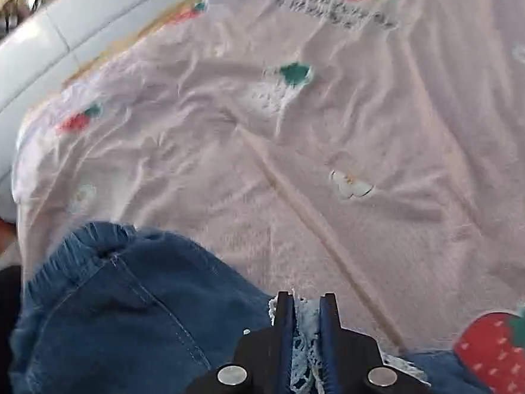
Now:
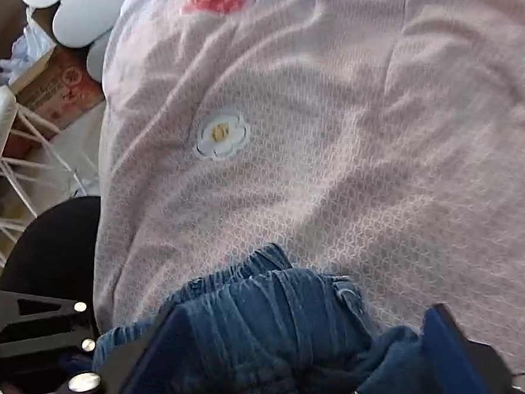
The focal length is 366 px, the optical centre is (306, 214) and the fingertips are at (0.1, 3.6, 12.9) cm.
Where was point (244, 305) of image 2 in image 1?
[77, 235]
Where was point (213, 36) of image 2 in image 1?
[73, 145]
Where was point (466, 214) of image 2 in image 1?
[197, 186]
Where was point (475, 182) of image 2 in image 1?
[203, 171]
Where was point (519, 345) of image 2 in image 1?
[234, 236]
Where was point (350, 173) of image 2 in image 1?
[139, 188]
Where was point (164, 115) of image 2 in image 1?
[51, 193]
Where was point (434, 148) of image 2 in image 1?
[182, 164]
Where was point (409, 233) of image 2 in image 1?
[167, 205]
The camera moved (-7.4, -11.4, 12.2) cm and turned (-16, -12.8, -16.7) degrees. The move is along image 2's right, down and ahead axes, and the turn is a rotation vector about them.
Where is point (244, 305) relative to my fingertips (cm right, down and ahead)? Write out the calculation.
Same point in image 1: (77, 235)
Lens distortion: large, but it has little effect on this depth
Corrected for the turn = (77, 235) rotated by (16, 12.8, 16.7) degrees = (188, 83)
Disparity in y = 83 - 305 = -222 px
Pixels from centre = 83 - 214 = -131 px
Depth = (focal length * move down - pixels from centre * move ahead) / disparity = (366 * (-11.4) - (-131) * 12.2) / (-222) = (-4172.4 - (-1598.2)) / (-222) = -2574.2 / (-222) = 11.6 cm
Right of the camera = (x - centre x) * depth / focal length = (244 - 306) * 11.6 / 366 = -2.0 cm
Down from the camera = (y - centre y) * depth / focal length = (305 - 214) * 11.6 / 366 = 2.9 cm
From the fingertips = (right, down, depth) - fingertips = (-2.0, 2.9, 11.6) - (0.1, 3.6, 12.9) = (-2.1, -0.7, -1.3) cm
Between the fingers? maybe
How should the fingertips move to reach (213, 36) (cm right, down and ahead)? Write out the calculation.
Same point in image 1: (73, 145)
Lens distortion: too large to triangulate
Depth by eye ~ 22.5 cm
Right of the camera ~ -6.4 cm
Down from the camera ~ -12.3 cm
From the fingertips = (right, down, depth) - fingertips = (-6.4, -12.3, 22.5) - (0.1, 3.6, 12.9) = (-6.5, -15.9, 9.6) cm
Between the fingers? no
